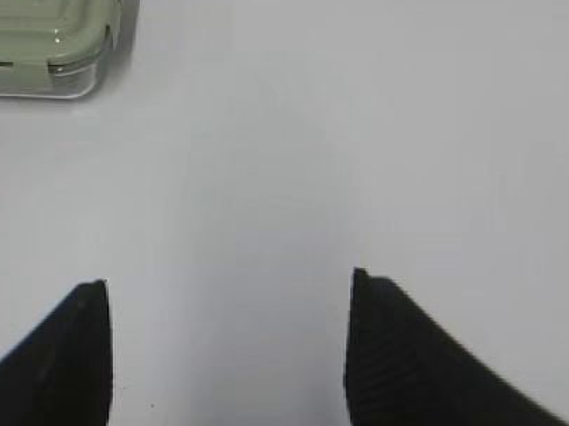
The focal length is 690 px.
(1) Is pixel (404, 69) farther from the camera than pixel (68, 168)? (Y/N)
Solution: Y
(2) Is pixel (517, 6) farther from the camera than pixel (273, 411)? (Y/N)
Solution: Y
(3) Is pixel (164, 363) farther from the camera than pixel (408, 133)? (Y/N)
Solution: N
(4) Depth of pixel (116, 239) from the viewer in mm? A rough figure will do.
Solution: 367 millimetres
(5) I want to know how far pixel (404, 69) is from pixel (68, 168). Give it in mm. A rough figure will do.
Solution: 220 millimetres
